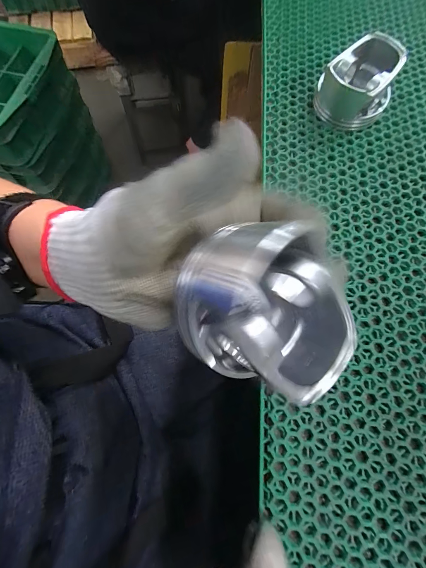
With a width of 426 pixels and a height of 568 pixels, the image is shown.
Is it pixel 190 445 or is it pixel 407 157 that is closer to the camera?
pixel 407 157

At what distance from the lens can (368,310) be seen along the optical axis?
241 mm

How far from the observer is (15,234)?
0.180 metres

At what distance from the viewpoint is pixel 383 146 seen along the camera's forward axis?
29.3 cm

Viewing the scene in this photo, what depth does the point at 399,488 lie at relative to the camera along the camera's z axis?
7.89 inches

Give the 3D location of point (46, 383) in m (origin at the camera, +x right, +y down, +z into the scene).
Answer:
(-0.156, 0.093, 0.253)

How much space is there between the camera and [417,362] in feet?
0.746

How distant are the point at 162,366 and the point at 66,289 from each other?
0.807 ft

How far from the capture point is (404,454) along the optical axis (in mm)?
208

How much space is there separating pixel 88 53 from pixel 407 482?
1.599 metres

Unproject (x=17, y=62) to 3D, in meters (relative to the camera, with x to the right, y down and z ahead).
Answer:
(-0.453, -0.515, 0.628)

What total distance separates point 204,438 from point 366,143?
443mm

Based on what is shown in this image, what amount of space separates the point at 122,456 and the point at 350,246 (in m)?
0.319

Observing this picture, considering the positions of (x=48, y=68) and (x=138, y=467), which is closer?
(x=138, y=467)

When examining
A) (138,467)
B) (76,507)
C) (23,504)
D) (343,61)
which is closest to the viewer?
(23,504)

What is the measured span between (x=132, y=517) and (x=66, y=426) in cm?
13.8

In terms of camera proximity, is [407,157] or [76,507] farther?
[407,157]

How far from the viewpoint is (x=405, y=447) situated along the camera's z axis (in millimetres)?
209

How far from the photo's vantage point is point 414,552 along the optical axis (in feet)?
0.618

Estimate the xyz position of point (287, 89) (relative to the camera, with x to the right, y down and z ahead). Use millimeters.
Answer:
(87, -226, 315)

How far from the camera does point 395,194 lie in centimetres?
27.5

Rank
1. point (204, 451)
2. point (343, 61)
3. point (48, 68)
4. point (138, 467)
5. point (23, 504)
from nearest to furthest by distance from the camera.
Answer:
point (23, 504)
point (343, 61)
point (138, 467)
point (204, 451)
point (48, 68)

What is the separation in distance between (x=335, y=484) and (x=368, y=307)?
0.468 ft
